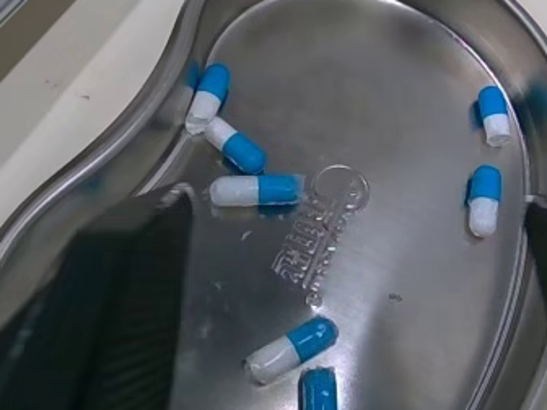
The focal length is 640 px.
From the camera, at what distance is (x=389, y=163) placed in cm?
18.3

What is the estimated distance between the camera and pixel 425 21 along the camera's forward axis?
201 mm

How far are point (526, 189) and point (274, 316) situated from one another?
81 millimetres

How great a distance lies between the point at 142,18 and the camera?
0.635ft

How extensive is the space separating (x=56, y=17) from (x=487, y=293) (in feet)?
0.481

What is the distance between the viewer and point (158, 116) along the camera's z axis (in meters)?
0.158

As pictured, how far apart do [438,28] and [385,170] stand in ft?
0.180

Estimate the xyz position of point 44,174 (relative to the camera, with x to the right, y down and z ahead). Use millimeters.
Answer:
(-60, -8, 171)

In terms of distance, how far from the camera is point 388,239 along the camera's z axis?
173 millimetres

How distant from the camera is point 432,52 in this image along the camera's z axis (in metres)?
0.199

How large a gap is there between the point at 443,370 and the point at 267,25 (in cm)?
11.0

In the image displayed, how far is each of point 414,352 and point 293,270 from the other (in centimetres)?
3.6

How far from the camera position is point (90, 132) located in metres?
0.176

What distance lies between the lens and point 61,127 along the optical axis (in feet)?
0.579

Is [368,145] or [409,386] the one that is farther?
[368,145]

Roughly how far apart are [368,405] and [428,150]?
0.076 meters

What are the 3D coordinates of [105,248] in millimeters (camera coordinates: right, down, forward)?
(-20, 5, 76)

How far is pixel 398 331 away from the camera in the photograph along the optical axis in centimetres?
16.2

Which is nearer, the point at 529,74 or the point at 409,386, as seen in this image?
the point at 409,386

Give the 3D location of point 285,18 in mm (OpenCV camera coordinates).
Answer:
(4, -57, 193)

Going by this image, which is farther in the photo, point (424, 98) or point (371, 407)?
point (424, 98)
